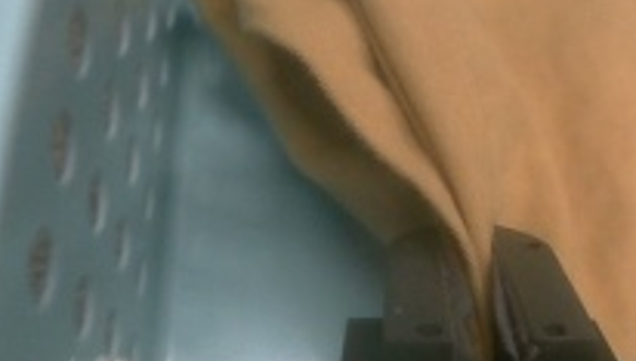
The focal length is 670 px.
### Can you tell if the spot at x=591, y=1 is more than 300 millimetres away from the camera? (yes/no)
no

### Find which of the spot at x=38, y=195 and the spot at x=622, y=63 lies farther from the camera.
the spot at x=622, y=63

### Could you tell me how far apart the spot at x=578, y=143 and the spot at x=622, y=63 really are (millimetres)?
26 millimetres

